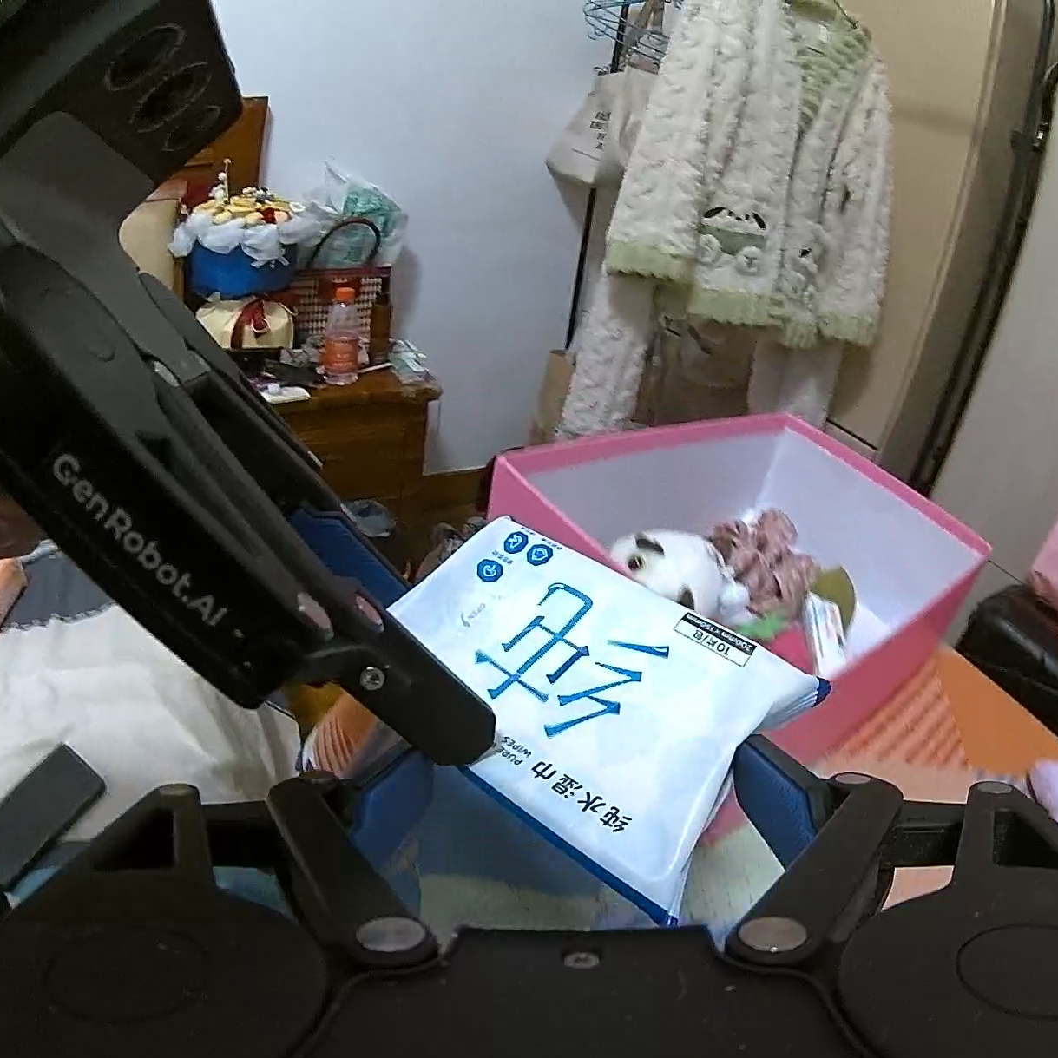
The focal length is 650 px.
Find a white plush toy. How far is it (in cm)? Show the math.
Location: (679, 566)
Edges: (621, 537), (748, 598)
Apparent span = √((748 - 621)² + (598 - 537)²) = 141 px
Real span ≈ 8.7 cm
Distance from the camera = focal length · real span / apparent span = 650 · 8.7 / 141 = 40.1 cm
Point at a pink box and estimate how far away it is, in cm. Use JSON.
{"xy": [910, 558], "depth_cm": 44.5}
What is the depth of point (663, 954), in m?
0.06
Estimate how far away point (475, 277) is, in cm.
138.0
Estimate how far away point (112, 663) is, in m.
0.58
